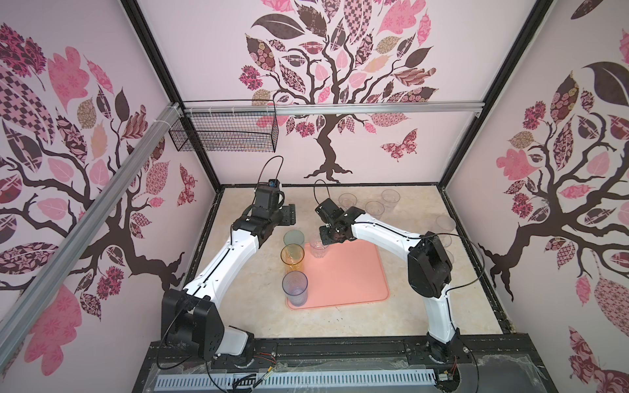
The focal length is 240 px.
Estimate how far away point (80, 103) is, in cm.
55.6
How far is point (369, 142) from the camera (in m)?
1.099
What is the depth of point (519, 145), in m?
0.806
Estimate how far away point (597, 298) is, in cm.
59.1
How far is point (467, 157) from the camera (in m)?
1.102
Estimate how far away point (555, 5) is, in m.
0.684
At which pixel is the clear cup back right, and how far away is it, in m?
(389, 199), 1.127 m
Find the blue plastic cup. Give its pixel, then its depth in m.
(295, 282), 0.808 m
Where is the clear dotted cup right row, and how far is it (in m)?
(446, 223), 1.007 m
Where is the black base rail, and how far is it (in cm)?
(492, 356), 75.2 cm
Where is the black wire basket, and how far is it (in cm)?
(202, 126), 96.1 cm
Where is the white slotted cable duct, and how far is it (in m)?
(224, 379), 0.717 m
